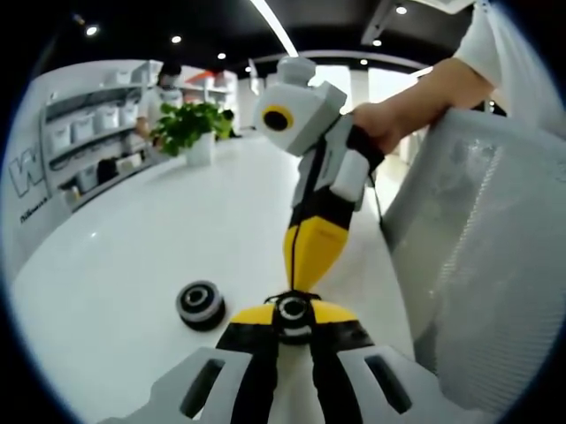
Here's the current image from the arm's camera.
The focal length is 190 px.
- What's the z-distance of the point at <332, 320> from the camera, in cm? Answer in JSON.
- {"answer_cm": 8.3}
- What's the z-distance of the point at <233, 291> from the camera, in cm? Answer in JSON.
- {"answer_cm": 15.9}
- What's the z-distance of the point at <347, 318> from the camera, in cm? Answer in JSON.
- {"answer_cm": 8.3}
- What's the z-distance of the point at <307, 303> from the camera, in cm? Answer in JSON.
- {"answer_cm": 12.4}
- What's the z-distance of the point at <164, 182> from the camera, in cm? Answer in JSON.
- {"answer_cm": 54.4}
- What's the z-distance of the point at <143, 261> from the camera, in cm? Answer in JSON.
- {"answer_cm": 19.4}
